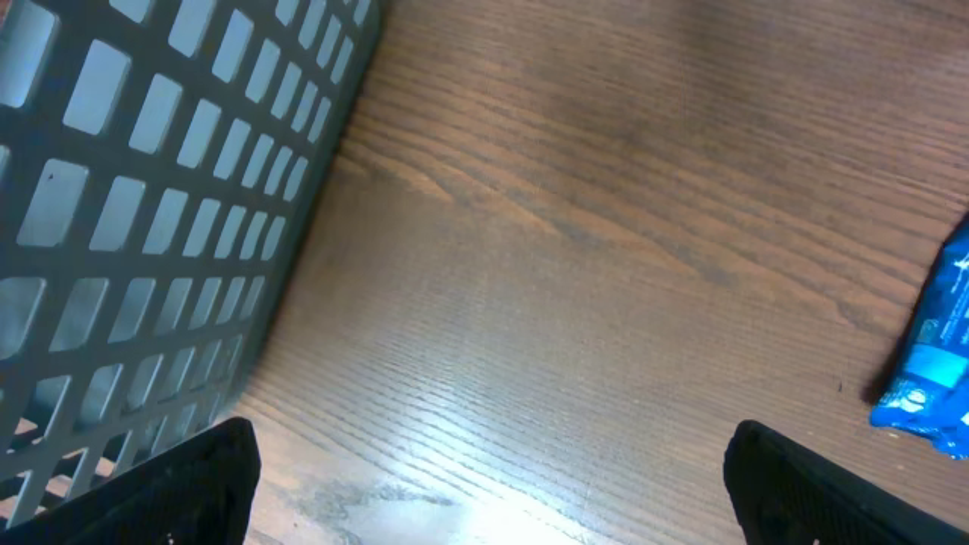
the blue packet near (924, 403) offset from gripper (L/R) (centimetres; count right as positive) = +24
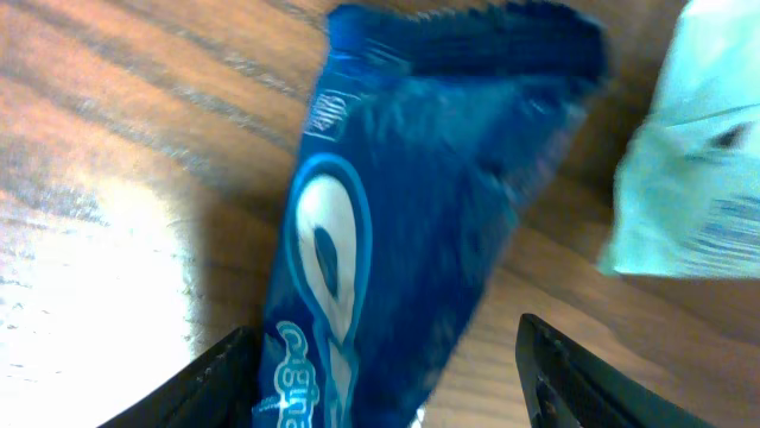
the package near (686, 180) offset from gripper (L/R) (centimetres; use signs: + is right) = +8
